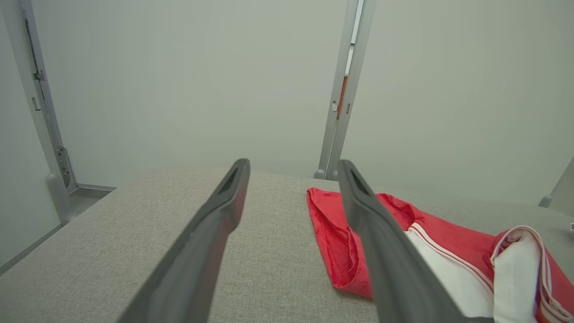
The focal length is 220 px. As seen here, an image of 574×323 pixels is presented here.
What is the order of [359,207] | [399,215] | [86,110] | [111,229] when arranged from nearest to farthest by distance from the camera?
1. [359,207]
2. [111,229]
3. [399,215]
4. [86,110]

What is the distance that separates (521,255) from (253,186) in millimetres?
392

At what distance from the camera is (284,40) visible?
0.672m

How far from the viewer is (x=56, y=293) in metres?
0.216

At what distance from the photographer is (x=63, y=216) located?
0.637 metres

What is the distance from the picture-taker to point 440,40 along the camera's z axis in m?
0.661

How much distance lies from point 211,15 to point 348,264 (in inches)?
28.76

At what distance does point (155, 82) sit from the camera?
716 mm

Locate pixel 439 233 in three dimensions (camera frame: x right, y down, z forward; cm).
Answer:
(24.6, 12.7, 34.6)

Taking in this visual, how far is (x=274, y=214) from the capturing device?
1.187ft

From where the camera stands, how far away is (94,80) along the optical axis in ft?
2.331

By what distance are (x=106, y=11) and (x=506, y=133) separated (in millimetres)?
1399

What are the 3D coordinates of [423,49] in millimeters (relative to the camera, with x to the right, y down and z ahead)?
(430, -329, 672)

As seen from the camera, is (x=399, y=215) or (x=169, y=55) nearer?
(x=399, y=215)

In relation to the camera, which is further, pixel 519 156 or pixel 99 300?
pixel 519 156

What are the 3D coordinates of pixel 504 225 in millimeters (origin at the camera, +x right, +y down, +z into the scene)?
(427, 140, 410)

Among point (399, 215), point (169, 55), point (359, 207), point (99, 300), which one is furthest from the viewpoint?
point (169, 55)

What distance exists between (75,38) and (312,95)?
779 mm

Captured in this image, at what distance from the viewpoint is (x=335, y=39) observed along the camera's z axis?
2.202 ft

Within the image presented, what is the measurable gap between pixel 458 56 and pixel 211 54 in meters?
0.783

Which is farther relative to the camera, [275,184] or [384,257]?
[275,184]

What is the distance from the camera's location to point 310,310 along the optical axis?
230mm

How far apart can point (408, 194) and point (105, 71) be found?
0.967 meters
